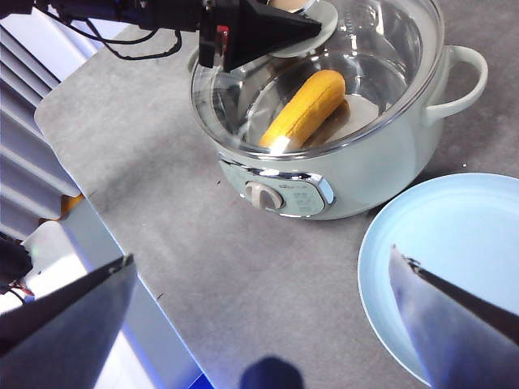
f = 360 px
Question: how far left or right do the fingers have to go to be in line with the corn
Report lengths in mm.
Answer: right 60 mm

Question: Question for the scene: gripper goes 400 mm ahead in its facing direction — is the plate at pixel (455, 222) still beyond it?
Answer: no

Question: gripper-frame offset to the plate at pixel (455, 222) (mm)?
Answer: right 184 mm, then down 82 mm, then forward 205 mm

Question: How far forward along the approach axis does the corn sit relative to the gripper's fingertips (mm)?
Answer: 277 mm

